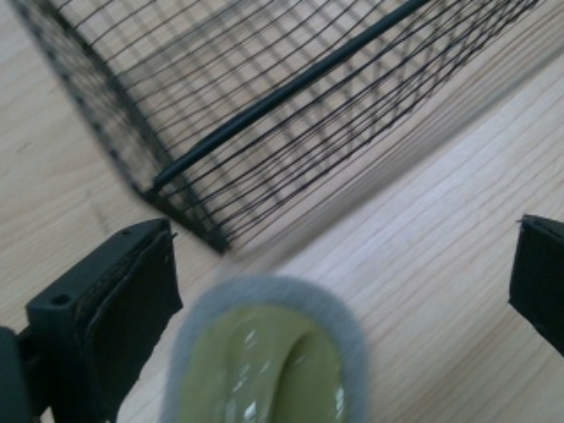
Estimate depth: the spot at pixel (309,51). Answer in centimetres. Around 22.2 cm
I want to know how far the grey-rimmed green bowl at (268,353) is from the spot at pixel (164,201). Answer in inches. Around 2.8 in
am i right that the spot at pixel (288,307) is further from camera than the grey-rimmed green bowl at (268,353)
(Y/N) Y
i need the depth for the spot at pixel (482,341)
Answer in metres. Around 0.156 m
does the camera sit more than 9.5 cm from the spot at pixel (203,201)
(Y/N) Y
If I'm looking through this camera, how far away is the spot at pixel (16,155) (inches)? Around 9.2 in
